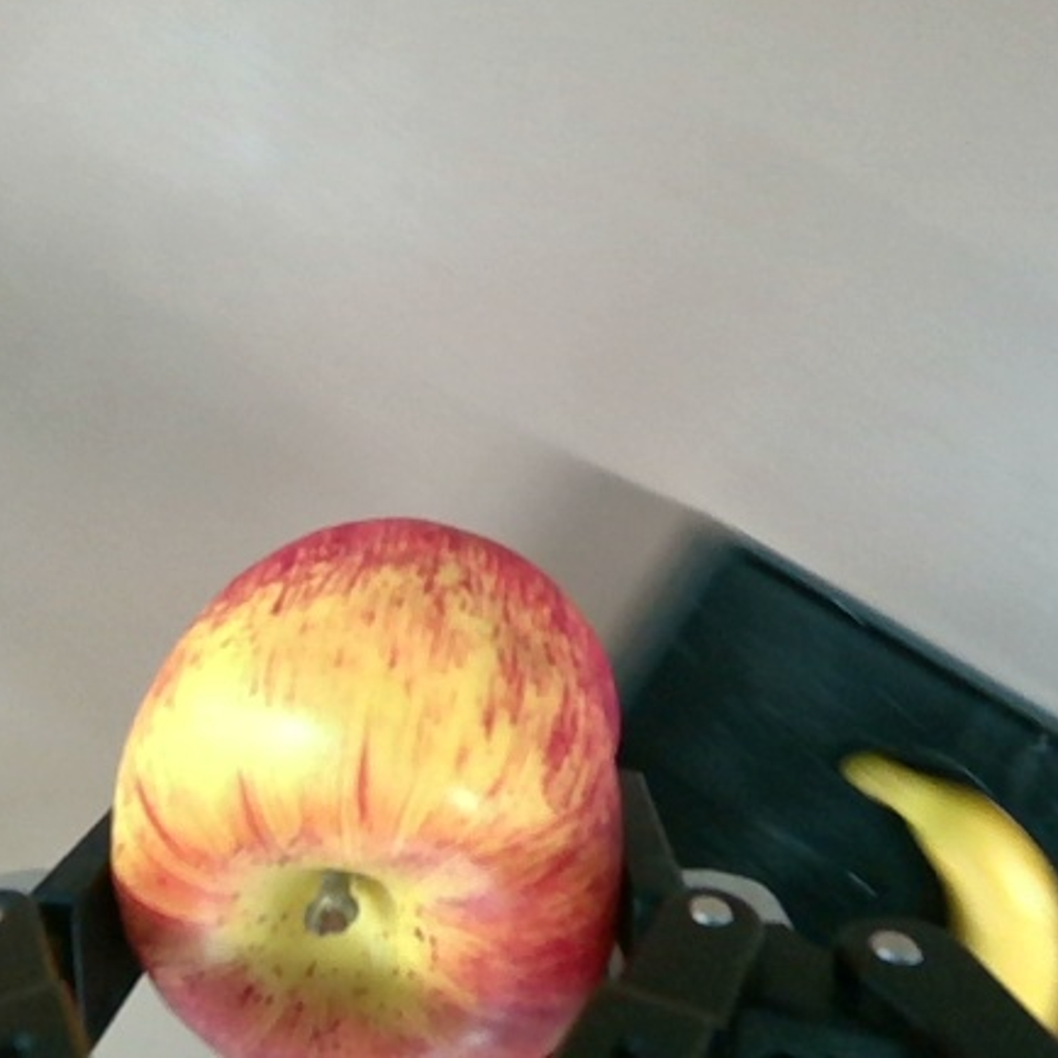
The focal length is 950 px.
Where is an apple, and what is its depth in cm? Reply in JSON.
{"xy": [371, 820], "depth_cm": 10.5}
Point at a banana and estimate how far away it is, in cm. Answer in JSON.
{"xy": [1010, 910], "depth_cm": 37.7}
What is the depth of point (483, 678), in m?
0.112
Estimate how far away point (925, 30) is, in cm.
37.3
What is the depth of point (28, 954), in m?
0.103
